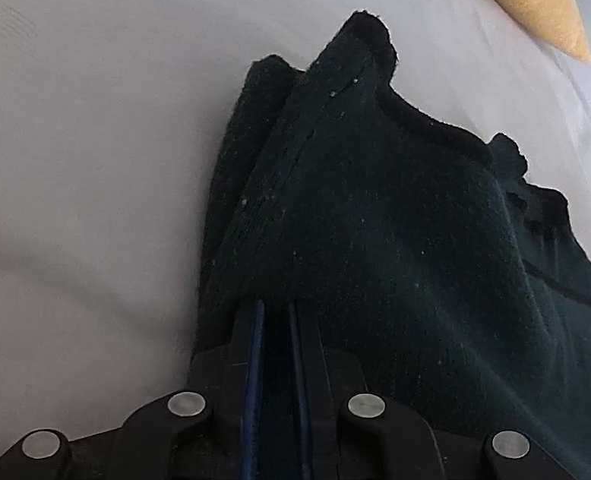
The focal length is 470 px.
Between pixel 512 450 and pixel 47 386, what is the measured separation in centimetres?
10.1

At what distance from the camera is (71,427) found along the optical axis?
0.327 feet

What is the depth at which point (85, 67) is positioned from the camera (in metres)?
0.14

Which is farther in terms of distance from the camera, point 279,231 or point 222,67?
point 222,67

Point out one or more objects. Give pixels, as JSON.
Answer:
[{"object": "dark green knitted garment", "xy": [409, 251]}]

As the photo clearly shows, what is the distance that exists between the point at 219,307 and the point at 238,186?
0.04 meters

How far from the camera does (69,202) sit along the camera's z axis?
122mm

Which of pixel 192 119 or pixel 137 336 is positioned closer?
pixel 137 336

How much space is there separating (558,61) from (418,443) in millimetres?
1031

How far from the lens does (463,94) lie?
1.272ft

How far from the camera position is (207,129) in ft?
0.56

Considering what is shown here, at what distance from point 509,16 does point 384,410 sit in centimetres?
82.9

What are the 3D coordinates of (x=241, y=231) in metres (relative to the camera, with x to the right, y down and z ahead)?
(-0.016, -0.002, 0.135)

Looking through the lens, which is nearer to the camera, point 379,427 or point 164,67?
point 379,427

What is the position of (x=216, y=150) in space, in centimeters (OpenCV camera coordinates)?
(-2.9, -3.2, 16.8)

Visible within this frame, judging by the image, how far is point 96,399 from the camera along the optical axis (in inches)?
4.22

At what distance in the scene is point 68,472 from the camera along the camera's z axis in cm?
6.5

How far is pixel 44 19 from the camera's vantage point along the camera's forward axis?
13.7cm
